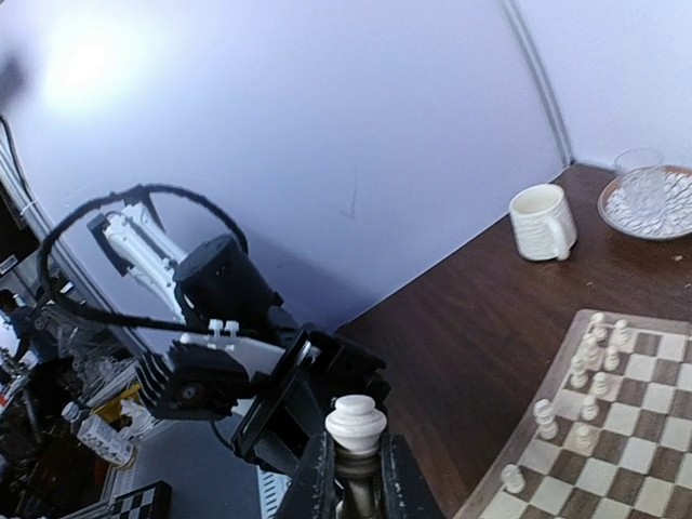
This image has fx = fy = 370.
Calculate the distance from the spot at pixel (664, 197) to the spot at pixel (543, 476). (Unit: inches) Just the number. 17.5
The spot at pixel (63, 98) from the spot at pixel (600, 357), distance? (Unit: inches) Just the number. 34.8
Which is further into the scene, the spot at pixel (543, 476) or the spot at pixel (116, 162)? spot at pixel (116, 162)
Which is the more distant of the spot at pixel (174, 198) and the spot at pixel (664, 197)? spot at pixel (174, 198)
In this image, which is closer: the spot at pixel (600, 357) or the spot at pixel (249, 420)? spot at pixel (249, 420)
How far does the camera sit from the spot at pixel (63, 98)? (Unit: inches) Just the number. 18.6
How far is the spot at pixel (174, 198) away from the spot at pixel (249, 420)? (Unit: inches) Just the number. 19.7
